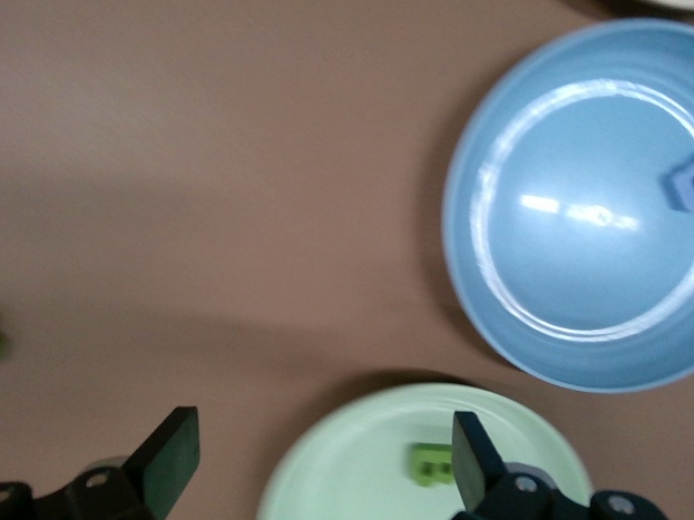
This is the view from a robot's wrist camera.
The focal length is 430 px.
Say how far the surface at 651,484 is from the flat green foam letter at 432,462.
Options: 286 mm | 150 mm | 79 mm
150 mm
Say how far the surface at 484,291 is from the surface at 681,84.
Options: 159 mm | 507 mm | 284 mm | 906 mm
159 mm
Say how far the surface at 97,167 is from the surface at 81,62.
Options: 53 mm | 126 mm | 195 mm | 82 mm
53 mm
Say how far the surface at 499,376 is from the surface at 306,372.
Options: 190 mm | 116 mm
116 mm
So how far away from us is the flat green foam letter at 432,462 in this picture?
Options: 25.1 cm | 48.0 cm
25.1 cm
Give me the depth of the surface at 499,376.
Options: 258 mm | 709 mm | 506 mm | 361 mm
258 mm
